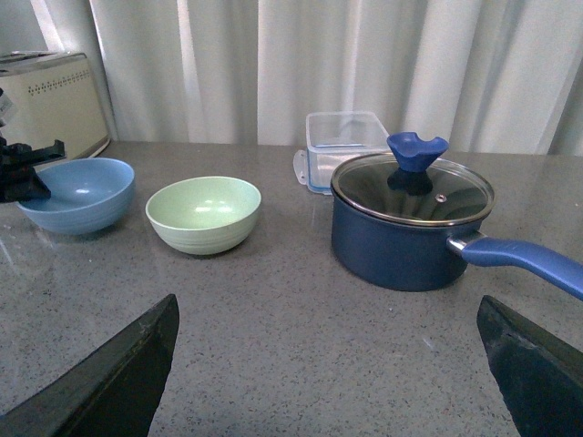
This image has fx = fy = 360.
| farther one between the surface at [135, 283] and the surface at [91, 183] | The surface at [91, 183] |
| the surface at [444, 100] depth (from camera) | 69 cm |
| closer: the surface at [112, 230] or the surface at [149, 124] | The surface at [112, 230] |
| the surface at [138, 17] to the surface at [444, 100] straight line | 60 cm |
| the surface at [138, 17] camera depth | 67 cm |
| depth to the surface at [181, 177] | 63 cm |
